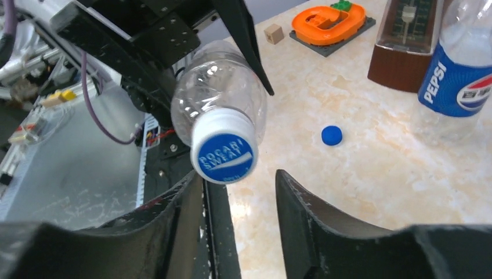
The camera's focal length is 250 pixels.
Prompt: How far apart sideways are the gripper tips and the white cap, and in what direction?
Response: 0.5 centimeters left

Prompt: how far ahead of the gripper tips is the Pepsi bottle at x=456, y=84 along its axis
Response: 11.8 centimeters

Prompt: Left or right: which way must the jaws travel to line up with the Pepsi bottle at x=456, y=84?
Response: Right

